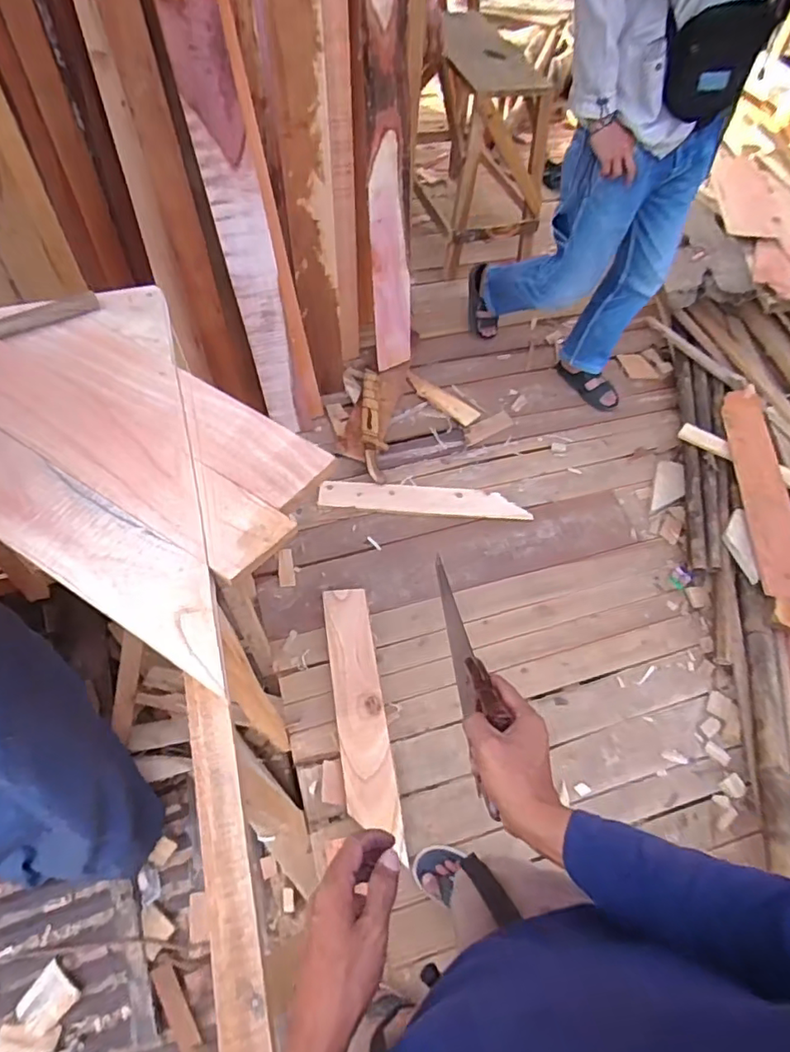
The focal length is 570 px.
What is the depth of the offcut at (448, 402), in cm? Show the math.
Opposite edges: (407, 374), (478, 421)
Real size ≈ 28.7 cm
Size in the image = √((478 − 407)² + (421 − 374)²) = 85 px
Distance from the camera = focal length × real size ÷ size in the image = 570 × 28.7 ÷ 85 = 192.5 cm
